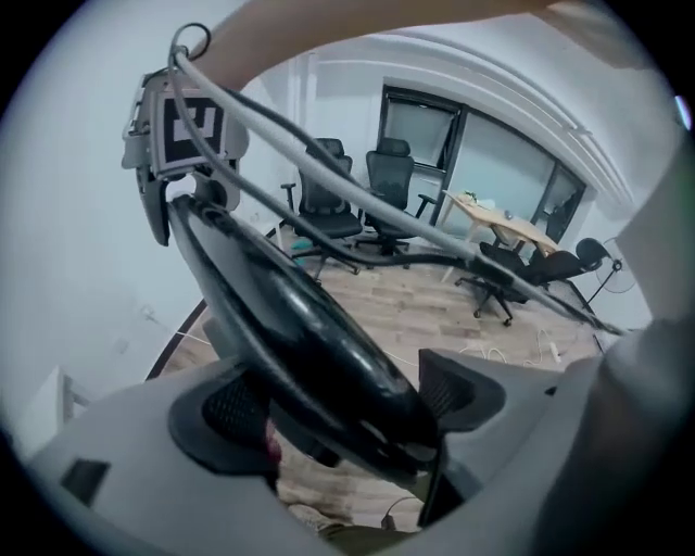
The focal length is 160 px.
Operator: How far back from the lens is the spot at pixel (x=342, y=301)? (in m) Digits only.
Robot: 1.31
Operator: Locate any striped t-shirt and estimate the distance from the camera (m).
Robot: No striped t-shirt in this image.
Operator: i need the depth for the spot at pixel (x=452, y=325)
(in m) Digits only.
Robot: 1.18
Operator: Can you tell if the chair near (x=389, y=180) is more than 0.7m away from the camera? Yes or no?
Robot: Yes.
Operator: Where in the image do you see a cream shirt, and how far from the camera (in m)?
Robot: Cream shirt not visible.
